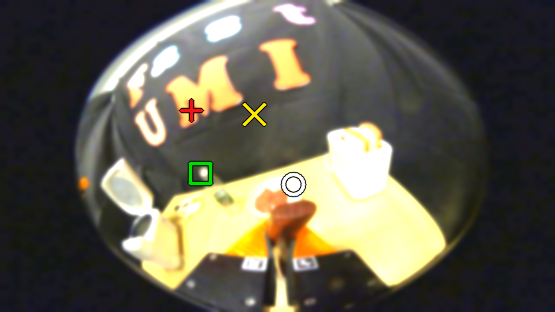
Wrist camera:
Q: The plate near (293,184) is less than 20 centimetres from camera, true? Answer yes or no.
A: no
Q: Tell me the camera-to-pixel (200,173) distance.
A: approximately 38.7 centimetres
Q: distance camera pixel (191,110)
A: approximately 55.8 centimetres
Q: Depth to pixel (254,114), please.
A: approximately 60.3 centimetres
